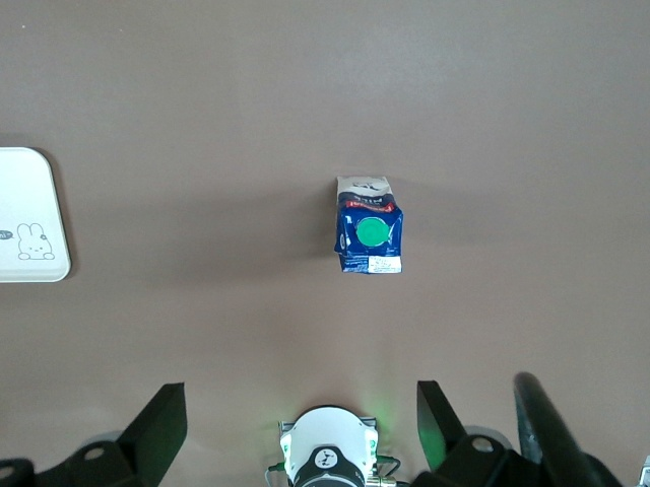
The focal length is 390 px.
| gripper approach distance the milk seen at 368,238 (centimetres) | 27.0 |
| sideways and up-down gripper shift to the milk seen at 368,238 (centimetres; use signs: + is right and up) | 5.8, 3.5 |
